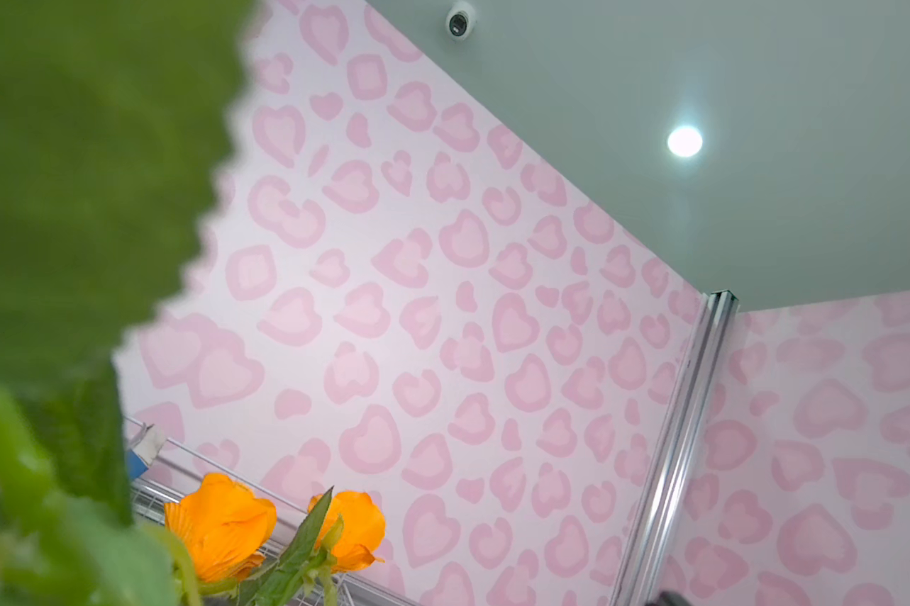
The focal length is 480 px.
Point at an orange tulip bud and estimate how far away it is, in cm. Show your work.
Location: (220, 519)
Edge pixels: (199, 487), (255, 568)
Size in pixels = sqrt((255 - 199)**2 + (568 - 487)**2) = 98 px
Physical size ~ 5.9 cm
Depth = focal length * physical size / size in pixels = 480 * 5.9 / 98 = 28.9 cm
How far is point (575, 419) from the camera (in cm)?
65.4
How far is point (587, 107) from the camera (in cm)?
56.3
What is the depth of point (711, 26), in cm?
43.0
